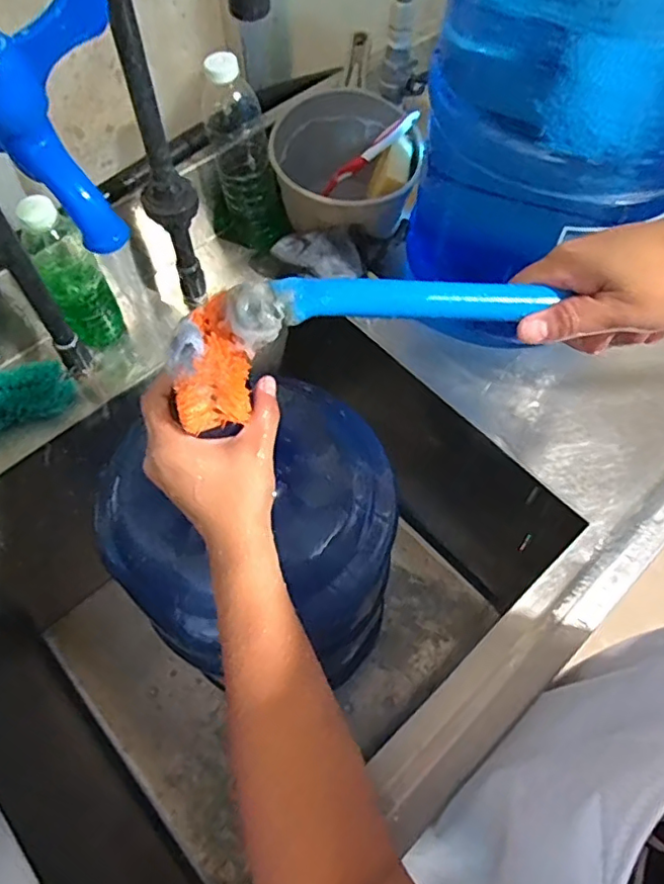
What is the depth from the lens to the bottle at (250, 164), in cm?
63.8
